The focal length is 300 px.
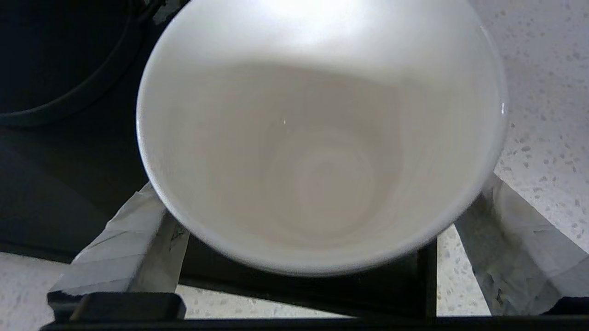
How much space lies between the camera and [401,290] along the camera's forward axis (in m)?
0.144

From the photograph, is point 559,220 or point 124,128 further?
point 124,128

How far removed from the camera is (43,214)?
18.2 centimetres

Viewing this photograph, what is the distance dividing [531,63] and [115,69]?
0.834 feet

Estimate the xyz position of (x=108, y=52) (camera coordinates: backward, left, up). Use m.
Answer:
(-0.200, 0.127, 0.078)

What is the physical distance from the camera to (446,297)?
14.2 centimetres

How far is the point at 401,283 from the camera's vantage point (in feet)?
0.475

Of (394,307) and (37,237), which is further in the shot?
(37,237)

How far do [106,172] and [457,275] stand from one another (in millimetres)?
207

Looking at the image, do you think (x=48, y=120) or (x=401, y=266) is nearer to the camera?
(x=401, y=266)

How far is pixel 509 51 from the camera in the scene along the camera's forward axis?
0.165 metres

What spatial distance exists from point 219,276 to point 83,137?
13.2 cm

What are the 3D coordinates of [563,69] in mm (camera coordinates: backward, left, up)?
(-159, -142, 53)

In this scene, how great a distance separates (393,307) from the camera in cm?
14.2

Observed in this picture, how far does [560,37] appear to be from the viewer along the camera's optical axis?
0.164m

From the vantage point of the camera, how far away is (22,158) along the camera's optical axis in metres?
0.195

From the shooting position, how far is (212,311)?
0.509 ft

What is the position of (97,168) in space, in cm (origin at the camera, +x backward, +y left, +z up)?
(-18.8, 12.6, 0.0)

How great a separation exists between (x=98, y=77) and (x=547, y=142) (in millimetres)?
268

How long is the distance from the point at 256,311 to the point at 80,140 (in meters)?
0.157
